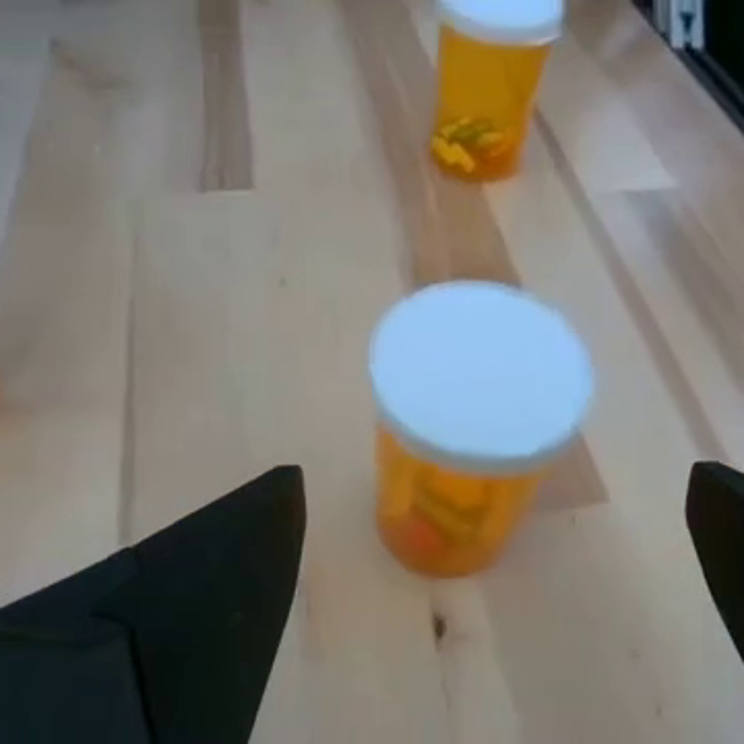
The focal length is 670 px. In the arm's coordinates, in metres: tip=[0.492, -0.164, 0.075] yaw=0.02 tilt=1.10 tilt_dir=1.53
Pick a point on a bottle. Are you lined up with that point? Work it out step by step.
Bottle: pixel (478, 422)
Spot straight below the gripper: (451, 662)
Offset right in the picture ~ -0.003 m
Offset up in the picture ~ 0.021 m
Picture right, in the arm's axes = (cos(yaw), sin(yaw)) = (cos(0.02), sin(0.02)) = (1.000, 0.020)
Picture up, in the arm's axes = (-sin(yaw), cos(yaw)) = (-0.020, 1.000)
Move = offset right * picture right + offset up * picture up = -0.003 * (1.000, 0.020) + 0.021 * (-0.020, 1.000) = (-0.003, 0.021) m
Goal = tip + move = (0.492, -0.164) + (-0.003, 0.021) = (0.489, -0.143) m
Length of the move = sqrt((-0.003)**2 + 0.021**2) = 0.021 m
Lined up (within 0.02 m)? 0.021 >= 0.02, so no
